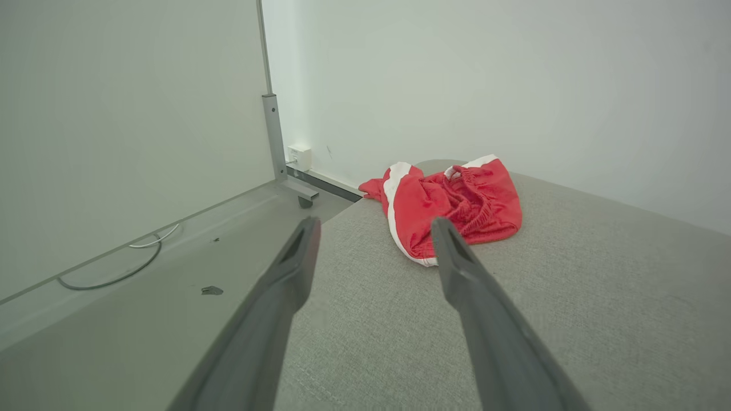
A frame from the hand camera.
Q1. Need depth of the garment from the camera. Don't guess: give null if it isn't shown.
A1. The camera is 325 mm from the garment.

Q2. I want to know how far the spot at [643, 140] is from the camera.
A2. 505 mm, roughly.

